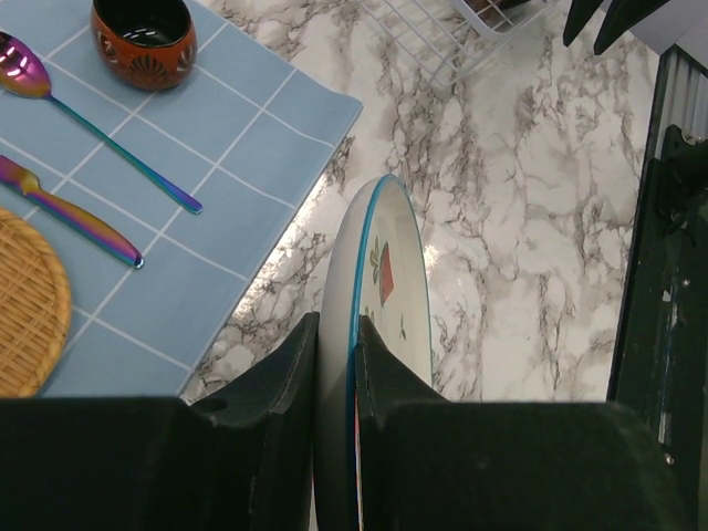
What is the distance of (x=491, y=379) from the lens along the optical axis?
421mm

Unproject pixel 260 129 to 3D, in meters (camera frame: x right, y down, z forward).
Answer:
(-0.093, -0.136, 0.418)

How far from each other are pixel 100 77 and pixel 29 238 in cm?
16.7

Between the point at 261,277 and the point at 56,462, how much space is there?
0.348 meters

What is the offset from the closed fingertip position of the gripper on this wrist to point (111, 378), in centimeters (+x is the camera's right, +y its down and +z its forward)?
(-16.9, 5.8, 15.6)

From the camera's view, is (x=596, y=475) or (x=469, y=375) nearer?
(x=596, y=475)

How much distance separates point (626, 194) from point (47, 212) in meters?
0.672

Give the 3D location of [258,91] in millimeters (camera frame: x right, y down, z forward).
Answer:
(-99, -181, 434)

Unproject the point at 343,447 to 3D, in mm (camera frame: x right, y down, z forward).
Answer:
(-3, 41, 101)

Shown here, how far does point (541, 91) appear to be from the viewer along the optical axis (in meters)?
0.604

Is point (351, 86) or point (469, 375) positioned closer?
point (469, 375)

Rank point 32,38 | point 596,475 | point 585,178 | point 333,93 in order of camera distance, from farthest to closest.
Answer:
point 585,178 > point 333,93 > point 32,38 > point 596,475

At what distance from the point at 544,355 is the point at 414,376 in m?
0.412

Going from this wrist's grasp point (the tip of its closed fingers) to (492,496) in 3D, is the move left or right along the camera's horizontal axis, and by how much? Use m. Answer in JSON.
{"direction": "right", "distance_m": 0.016}

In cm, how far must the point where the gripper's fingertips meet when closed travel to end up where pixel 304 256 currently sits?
25.0

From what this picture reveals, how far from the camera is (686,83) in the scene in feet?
2.497

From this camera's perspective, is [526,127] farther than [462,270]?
Yes

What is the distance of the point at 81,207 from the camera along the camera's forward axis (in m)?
0.337

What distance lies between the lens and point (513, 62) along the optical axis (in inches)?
23.76

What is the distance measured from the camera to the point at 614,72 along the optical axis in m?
0.692

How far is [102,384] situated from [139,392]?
0.025 metres

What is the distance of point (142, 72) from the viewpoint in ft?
1.180

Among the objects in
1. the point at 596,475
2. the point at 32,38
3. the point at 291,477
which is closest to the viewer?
the point at 596,475

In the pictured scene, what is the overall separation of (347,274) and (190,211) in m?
0.283

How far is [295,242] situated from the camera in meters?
0.395

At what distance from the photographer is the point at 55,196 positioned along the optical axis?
329 millimetres

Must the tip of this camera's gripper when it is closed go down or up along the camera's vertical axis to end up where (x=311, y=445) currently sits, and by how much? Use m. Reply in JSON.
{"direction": "down", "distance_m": 0.025}
